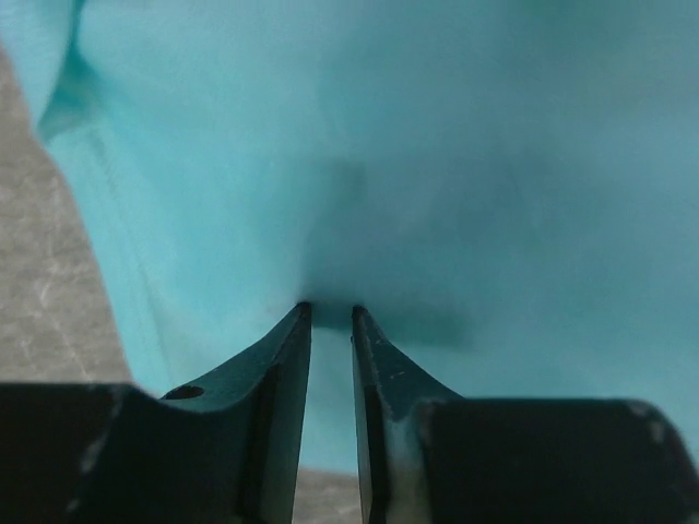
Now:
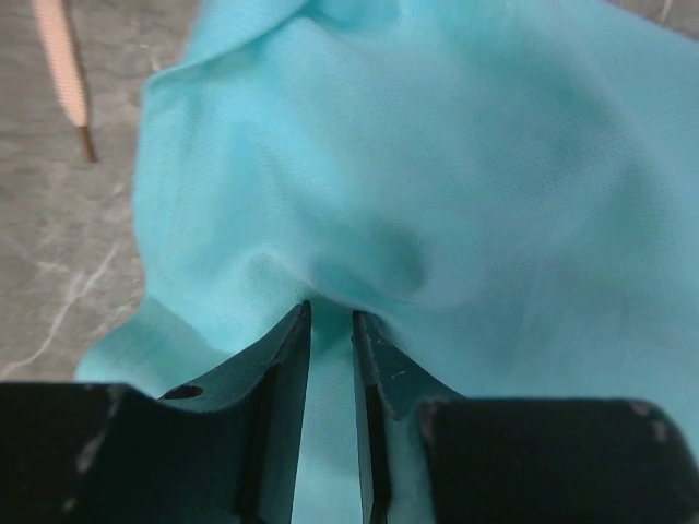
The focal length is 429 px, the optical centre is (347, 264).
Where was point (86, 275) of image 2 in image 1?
out of view
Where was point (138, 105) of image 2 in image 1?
out of view
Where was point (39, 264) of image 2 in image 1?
out of view
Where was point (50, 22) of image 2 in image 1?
out of view
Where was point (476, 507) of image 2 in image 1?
on the gripper
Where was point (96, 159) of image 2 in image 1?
out of view
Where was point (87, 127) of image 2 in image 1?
out of view
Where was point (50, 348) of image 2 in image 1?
out of view
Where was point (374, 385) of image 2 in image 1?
on the gripper
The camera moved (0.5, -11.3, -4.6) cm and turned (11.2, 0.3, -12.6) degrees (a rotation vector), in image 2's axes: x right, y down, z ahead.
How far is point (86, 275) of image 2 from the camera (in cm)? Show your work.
In image 1: out of view, so can't triangulate
Estimated depth ≈ 17.9 cm
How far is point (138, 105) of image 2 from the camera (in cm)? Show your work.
In image 1: out of view, so can't triangulate
Estimated depth ≈ 15.3 cm
